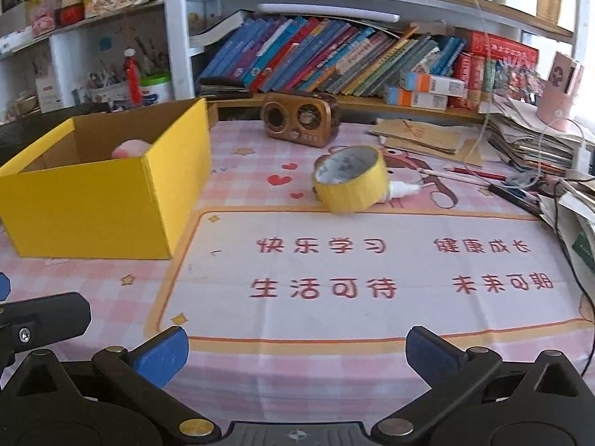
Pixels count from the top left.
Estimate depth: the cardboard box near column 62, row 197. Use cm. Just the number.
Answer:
28
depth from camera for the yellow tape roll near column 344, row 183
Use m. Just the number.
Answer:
0.37
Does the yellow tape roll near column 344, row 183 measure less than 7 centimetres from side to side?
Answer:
no
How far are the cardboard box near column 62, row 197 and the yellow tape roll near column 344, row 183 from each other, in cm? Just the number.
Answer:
30
